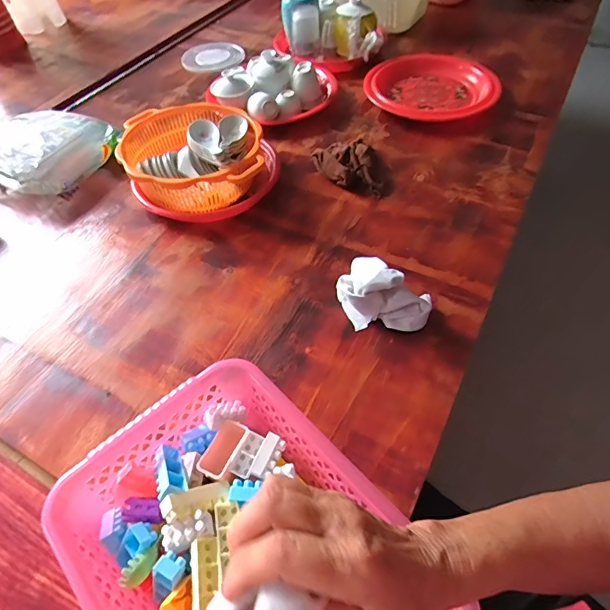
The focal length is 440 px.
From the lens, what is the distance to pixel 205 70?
1017 mm

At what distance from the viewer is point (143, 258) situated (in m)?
0.639

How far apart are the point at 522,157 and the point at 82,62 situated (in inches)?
37.44

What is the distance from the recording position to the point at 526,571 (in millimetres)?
275

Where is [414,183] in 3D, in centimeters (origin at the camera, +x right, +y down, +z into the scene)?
(17.7, -19.7, 71.6)

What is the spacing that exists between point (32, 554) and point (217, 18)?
126.7 cm

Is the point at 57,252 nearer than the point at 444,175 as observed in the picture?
Yes

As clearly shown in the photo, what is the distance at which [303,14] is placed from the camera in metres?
0.938

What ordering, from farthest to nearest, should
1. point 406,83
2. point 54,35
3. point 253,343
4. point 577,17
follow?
point 54,35
point 577,17
point 406,83
point 253,343

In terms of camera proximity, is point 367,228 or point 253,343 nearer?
point 253,343

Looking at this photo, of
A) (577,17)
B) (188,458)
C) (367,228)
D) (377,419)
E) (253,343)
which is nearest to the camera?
(188,458)

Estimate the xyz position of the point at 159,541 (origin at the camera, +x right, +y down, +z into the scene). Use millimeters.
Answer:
(-123, 200, 375)

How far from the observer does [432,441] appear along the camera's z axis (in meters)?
0.462

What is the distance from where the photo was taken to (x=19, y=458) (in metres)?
0.481

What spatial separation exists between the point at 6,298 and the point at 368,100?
0.703 metres

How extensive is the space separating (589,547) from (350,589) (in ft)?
0.593

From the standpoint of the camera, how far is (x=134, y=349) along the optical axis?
0.551 metres

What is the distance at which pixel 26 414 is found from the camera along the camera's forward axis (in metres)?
0.499

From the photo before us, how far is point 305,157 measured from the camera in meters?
0.769

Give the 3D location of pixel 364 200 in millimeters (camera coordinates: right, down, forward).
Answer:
(94, -164, 702)

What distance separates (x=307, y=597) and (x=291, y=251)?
48.4 cm

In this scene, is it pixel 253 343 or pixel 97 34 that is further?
pixel 97 34

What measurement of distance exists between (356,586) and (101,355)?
441mm
